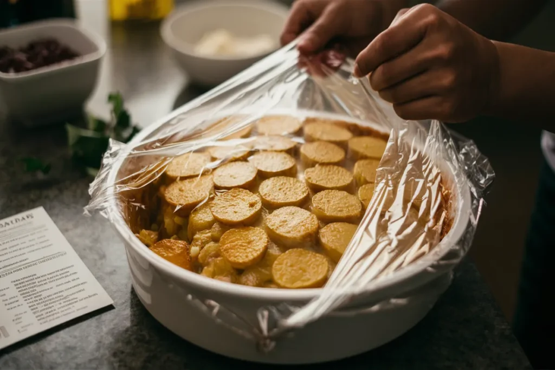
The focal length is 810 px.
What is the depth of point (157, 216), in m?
0.70
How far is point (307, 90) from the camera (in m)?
0.79
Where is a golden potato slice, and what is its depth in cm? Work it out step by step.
Position in the image: (300, 270)
Opposite edges: (272, 270), (328, 268)
Apparent size = sqrt((328 - 272)^2 + (270 - 268)^2) = 56 px
Real size ≈ 4.2 cm
Depth = focal length * real size / apparent size = 810 * 4.2 / 56 = 60.8 cm
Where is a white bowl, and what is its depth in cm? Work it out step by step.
Position in the image: (246, 301)
Opposite edges: (135, 290), (440, 293)
Apparent size = sqrt((440 - 135)^2 + (293 - 290)^2) = 305 px
Real size ≈ 22.2 cm
Depth = focal length * real size / apparent size = 810 * 22.2 / 305 = 59.0 cm
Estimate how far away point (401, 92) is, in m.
0.65
